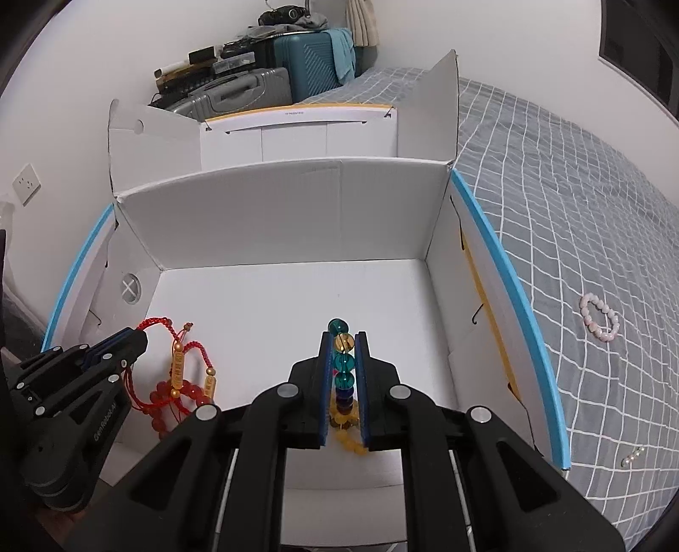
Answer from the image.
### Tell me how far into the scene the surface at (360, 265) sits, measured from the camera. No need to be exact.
278 mm

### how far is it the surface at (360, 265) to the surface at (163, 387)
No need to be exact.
236 mm

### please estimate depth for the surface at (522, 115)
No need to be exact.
638 mm

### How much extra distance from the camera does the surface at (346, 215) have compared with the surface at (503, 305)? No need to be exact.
102 mm

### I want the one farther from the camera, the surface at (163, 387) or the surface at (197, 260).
the surface at (197, 260)

